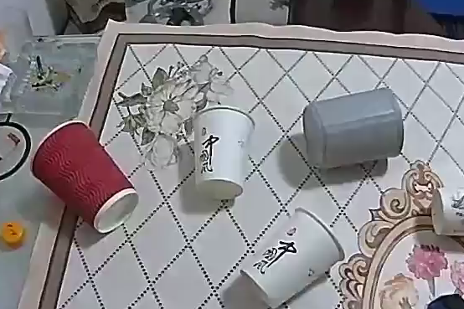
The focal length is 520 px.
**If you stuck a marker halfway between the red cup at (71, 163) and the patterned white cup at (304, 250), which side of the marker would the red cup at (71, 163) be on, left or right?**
Left

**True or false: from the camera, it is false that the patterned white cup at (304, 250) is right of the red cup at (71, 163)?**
False

